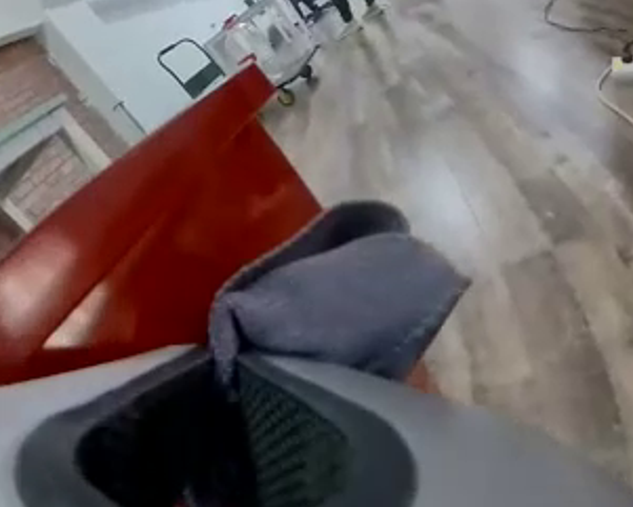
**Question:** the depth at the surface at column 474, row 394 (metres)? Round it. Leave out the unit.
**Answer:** 0.48

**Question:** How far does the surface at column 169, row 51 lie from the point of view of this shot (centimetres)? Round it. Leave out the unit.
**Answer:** 197

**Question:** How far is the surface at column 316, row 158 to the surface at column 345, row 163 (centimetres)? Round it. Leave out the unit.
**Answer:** 18

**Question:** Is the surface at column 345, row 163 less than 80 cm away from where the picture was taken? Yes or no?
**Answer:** No

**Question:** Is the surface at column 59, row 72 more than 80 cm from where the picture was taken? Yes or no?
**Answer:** Yes

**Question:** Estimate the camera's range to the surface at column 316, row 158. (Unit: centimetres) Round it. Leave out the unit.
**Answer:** 124

